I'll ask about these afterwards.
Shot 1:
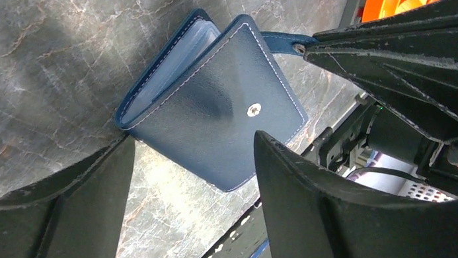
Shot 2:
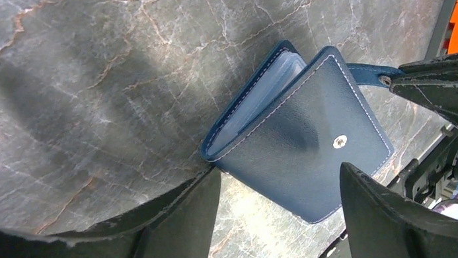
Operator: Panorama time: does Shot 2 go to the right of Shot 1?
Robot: no
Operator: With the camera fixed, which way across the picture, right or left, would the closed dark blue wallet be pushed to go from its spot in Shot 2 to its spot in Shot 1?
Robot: left
